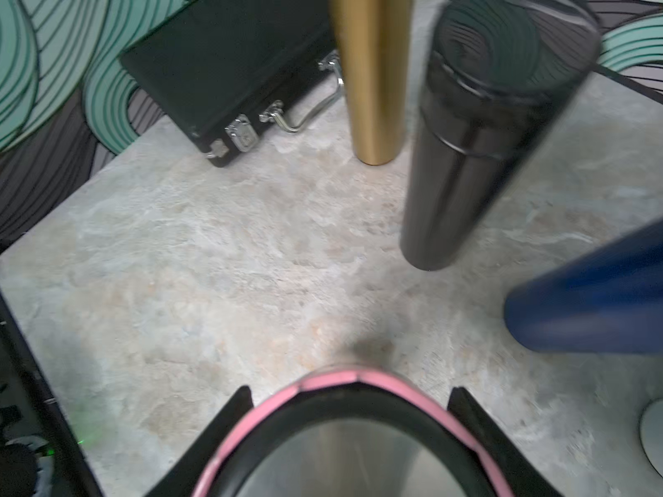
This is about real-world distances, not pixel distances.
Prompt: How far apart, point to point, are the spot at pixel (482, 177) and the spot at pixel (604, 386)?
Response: Approximately 0.255 m.

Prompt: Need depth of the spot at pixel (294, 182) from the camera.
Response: Approximately 0.363 m.

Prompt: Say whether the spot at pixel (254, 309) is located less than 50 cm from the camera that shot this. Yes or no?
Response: Yes.

